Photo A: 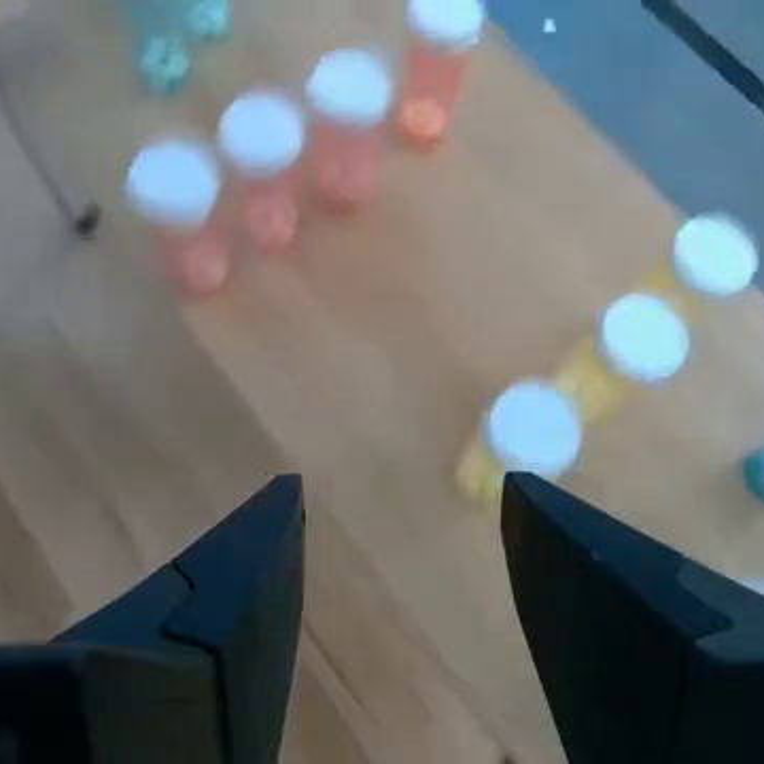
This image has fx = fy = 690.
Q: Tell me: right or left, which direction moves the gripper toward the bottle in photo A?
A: left
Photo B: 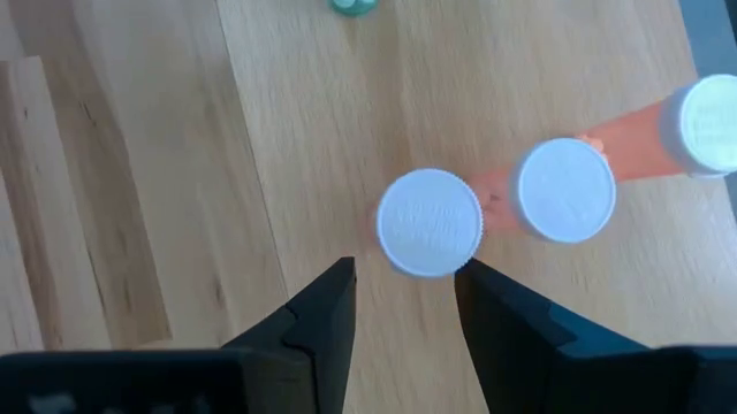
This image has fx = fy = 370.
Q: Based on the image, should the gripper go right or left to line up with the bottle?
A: right
